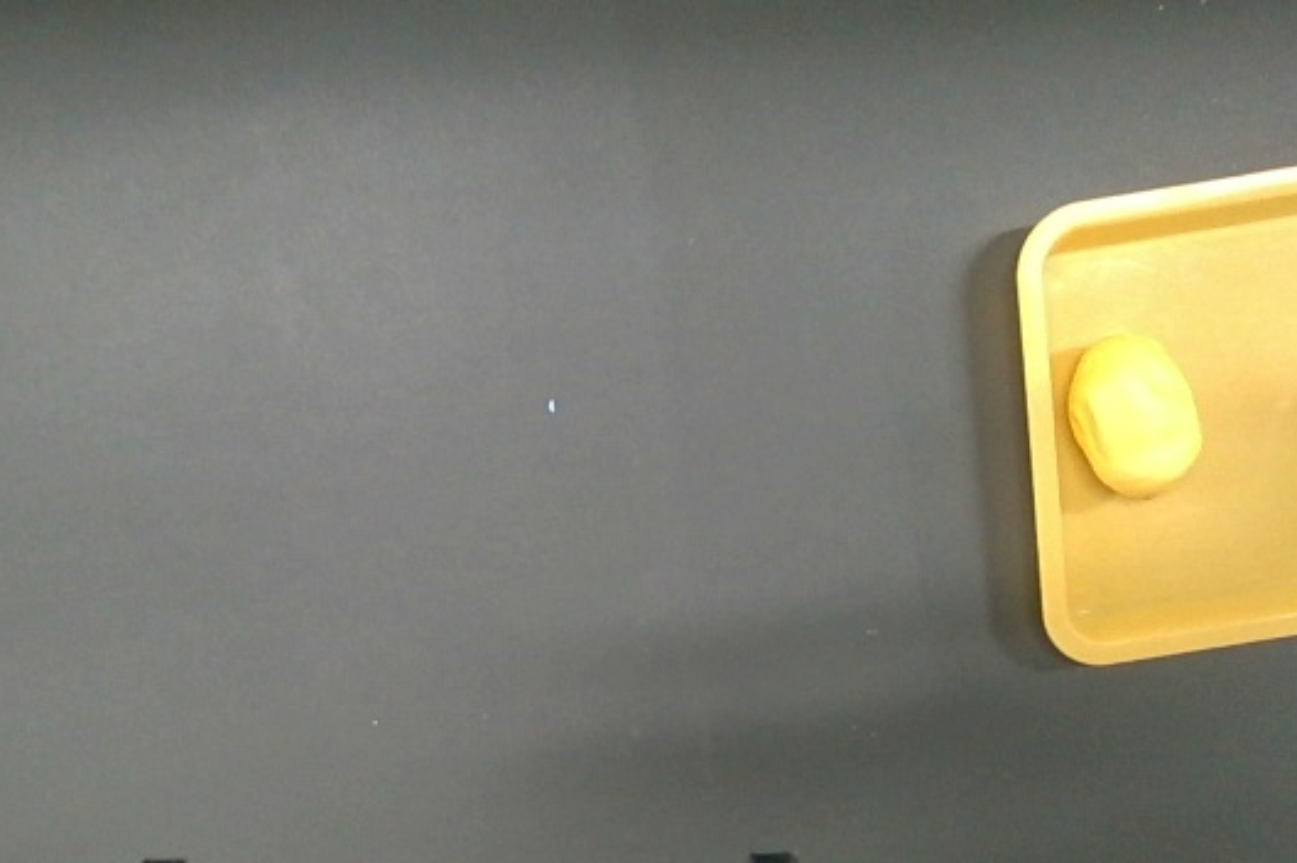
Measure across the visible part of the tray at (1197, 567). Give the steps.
True span ~ 26.1 cm
Opposite edges: (1160, 189), (1191, 651)
Span in pixels = sqrt((1191 - 1160)**2 + (651 - 189)**2) = 463 px
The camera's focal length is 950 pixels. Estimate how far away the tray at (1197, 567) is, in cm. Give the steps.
Distance = focal length * true span / span in pixels = 950 * 26.1 / 463 = 53.6 cm
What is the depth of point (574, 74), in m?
0.528
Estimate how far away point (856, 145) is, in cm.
53.5
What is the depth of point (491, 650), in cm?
57.7
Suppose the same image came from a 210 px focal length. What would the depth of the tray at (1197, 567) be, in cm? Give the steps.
Distance = focal length * true span / span in pixels = 210 * 26.1 / 463 = 11.8 cm
